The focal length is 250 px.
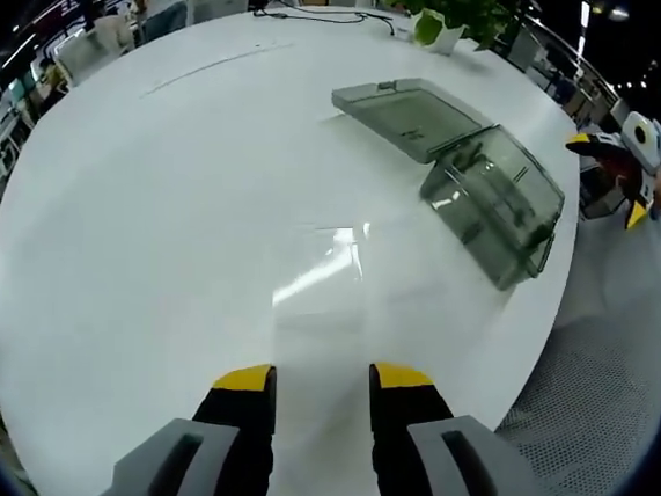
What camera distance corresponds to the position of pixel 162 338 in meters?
0.120

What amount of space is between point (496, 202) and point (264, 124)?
250 millimetres

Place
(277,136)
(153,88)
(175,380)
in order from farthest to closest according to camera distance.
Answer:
(153,88) → (277,136) → (175,380)

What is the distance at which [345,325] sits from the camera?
14.3 cm

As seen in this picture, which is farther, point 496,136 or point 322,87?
point 322,87

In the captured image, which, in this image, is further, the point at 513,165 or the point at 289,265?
the point at 513,165

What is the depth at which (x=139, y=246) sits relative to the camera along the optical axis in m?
0.144

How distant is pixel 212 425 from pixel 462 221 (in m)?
0.195

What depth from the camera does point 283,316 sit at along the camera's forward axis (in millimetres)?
140

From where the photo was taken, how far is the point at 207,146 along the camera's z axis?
0.194m

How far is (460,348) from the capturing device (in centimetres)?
14.4

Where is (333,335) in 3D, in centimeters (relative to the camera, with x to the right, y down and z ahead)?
(0.2, 5.2, 13.9)

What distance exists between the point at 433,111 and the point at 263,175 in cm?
20.5

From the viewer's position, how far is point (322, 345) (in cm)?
13.5

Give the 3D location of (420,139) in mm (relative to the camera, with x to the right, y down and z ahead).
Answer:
(80, -96, 190)

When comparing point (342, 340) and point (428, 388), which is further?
point (342, 340)

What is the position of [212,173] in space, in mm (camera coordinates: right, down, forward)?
(-98, -64, 180)

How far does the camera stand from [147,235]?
14.9 cm

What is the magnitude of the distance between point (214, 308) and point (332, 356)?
0.255 ft

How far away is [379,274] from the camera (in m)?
0.160

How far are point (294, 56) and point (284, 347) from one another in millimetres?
420

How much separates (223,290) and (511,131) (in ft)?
1.614

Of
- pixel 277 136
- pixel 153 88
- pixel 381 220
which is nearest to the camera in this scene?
pixel 381 220
